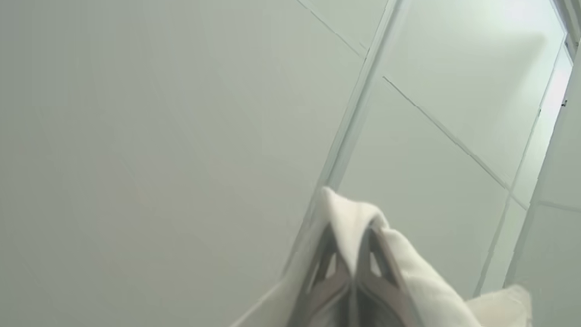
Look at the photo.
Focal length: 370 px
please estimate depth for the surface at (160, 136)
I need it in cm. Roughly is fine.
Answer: Somewhere near 57 centimetres.
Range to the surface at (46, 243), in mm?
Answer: The camera is 509 millimetres from the surface at (46, 243).
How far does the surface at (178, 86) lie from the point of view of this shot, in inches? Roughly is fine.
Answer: 23 inches or so.
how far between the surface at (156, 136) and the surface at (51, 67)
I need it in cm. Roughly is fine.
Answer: Straight line: 14 centimetres.
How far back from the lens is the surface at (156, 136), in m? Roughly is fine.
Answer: Roughly 0.56 metres from the viewpoint.
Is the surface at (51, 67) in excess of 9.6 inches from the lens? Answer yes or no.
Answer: yes
